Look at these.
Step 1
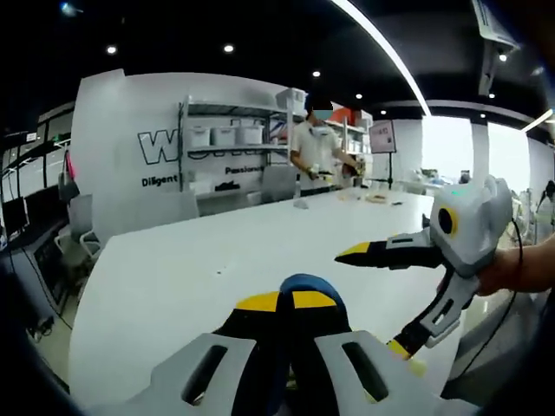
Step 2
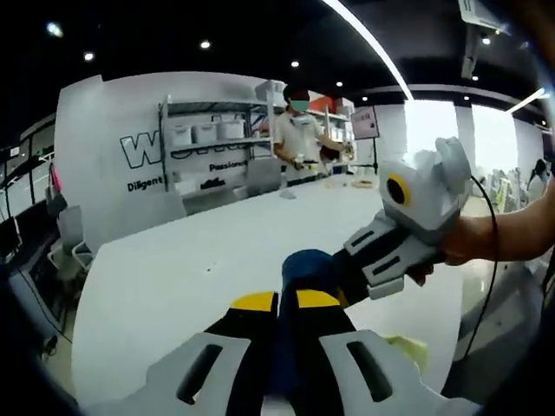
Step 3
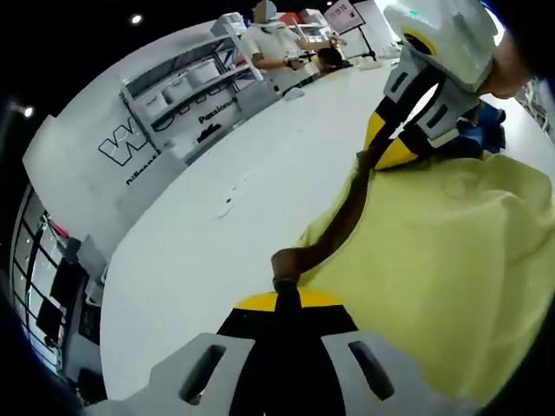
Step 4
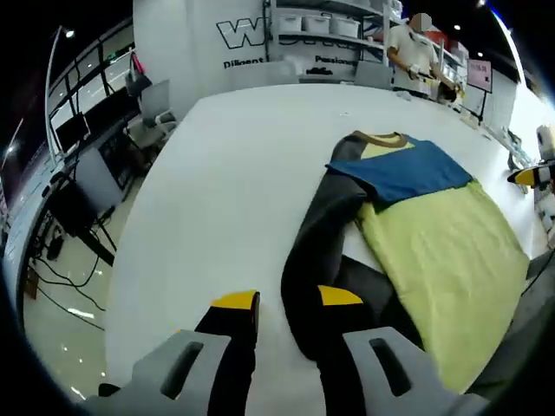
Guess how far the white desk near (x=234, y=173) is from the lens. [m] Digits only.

0.25

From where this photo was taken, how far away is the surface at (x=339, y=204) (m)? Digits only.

0.15

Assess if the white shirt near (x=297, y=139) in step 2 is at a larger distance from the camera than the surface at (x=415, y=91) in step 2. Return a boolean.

false

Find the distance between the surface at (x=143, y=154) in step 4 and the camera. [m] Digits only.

1.58

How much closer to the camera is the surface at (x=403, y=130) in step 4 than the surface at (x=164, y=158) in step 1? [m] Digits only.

1.72

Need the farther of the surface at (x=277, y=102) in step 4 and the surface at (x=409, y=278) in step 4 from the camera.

surface at (x=277, y=102) in step 4

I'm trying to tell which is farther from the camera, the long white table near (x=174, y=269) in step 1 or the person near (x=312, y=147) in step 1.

person

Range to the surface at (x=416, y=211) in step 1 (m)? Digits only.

0.96

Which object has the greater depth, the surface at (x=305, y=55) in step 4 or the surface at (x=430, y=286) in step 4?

surface at (x=305, y=55) in step 4

